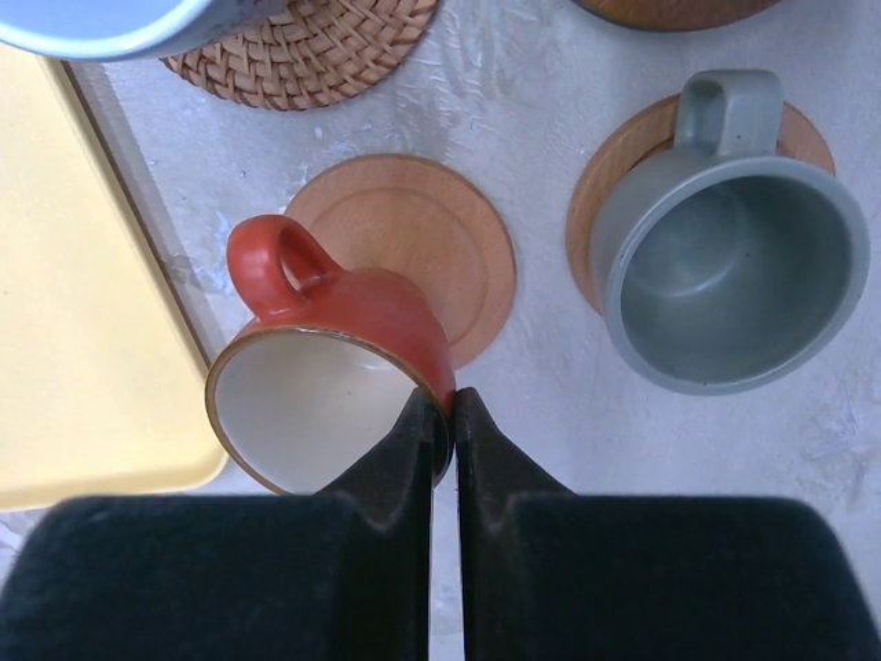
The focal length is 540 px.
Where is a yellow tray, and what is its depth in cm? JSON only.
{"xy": [102, 365], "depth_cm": 22.9}
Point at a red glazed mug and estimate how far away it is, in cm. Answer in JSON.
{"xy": [317, 379], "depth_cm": 16.7}
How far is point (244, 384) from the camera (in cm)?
14.3
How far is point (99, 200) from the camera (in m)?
0.19
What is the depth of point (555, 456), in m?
0.25
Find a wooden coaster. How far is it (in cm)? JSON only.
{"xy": [393, 212], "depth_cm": 18.9}
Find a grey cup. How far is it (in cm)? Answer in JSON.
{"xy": [730, 247], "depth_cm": 18.0}
